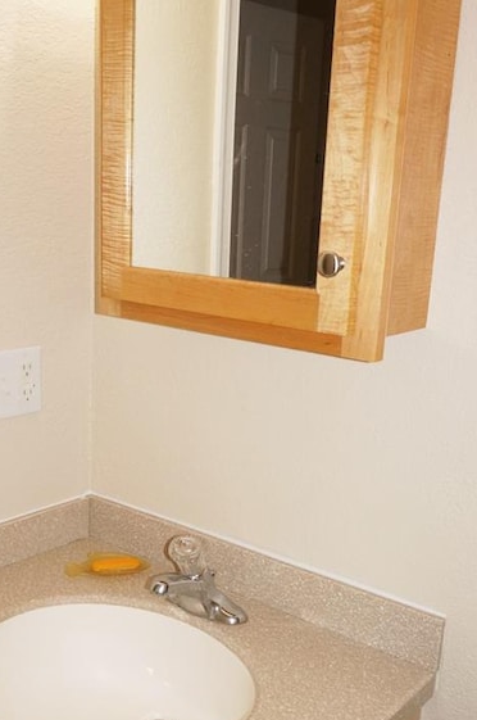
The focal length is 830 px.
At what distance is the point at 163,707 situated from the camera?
3.99 ft

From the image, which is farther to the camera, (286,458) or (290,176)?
(286,458)

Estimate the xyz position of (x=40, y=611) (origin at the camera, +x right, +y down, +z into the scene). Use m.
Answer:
(-0.31, 0.40, 1.27)

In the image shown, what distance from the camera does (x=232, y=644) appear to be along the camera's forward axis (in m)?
1.19

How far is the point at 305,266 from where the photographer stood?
1042 millimetres

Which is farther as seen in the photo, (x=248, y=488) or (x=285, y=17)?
(x=248, y=488)

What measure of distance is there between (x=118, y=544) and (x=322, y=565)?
43 centimetres

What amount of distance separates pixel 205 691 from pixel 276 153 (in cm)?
77

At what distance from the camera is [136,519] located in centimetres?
148

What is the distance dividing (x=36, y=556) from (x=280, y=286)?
0.72 metres

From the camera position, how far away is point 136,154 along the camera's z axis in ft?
4.12

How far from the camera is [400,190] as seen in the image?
39.1 inches

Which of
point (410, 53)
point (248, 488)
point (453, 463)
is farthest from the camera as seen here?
point (248, 488)

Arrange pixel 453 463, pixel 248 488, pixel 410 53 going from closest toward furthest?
pixel 410 53, pixel 453 463, pixel 248 488

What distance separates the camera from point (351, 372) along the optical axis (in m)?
1.20

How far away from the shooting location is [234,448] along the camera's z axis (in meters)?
1.34

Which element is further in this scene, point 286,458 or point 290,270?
point 286,458

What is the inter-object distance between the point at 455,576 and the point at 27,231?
0.85 metres

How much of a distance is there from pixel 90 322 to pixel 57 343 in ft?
0.27

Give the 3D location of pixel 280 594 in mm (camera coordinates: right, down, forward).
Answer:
(67, 378, 1306)

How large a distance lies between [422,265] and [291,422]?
0.33 metres

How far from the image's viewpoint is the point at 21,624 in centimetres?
124

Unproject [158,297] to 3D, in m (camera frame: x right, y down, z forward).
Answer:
(-0.12, -0.09, 1.20)
